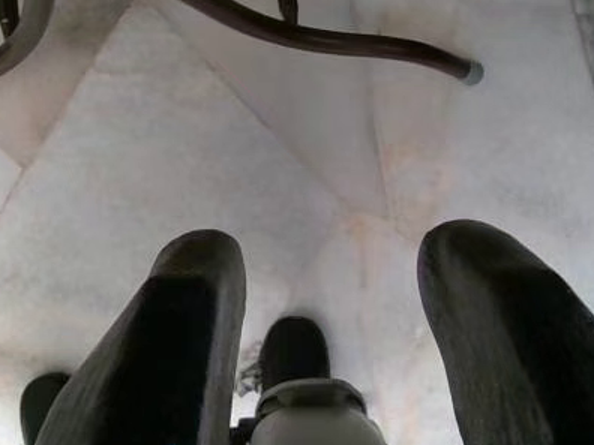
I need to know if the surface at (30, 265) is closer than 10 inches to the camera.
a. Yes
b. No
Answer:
b
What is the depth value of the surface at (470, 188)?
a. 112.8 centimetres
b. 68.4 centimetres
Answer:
b
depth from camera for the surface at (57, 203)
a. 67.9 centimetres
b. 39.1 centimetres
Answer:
a
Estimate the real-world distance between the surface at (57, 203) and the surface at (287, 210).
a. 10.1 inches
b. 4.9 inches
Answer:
a
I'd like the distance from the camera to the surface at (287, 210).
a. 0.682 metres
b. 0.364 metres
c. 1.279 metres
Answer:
a
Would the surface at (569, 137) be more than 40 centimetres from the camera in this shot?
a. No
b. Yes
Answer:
b
